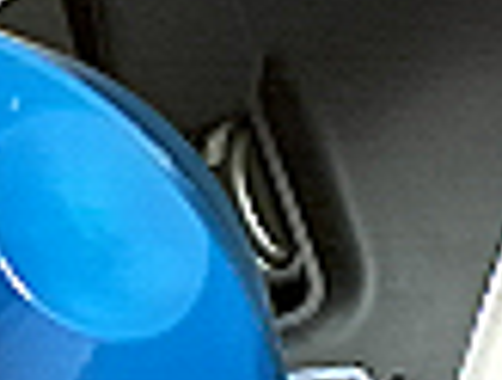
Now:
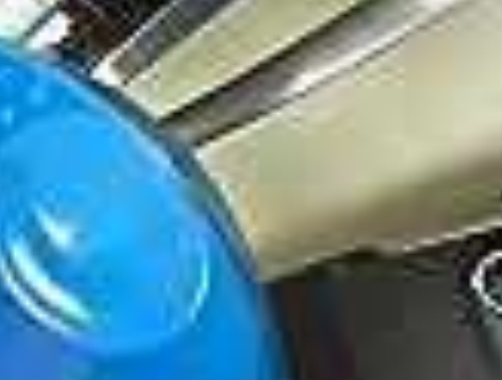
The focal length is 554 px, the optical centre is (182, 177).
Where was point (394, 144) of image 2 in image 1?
out of view
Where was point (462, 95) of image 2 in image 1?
out of view
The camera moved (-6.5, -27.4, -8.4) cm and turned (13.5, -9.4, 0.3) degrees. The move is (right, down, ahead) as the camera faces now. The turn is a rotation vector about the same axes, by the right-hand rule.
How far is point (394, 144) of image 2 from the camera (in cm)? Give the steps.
Same point in image 1: out of view, so can't triangulate
Estimated depth: about 83.2 cm
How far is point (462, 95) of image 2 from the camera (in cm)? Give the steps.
Same point in image 1: out of view, so can't triangulate
Estimated depth: about 77.7 cm
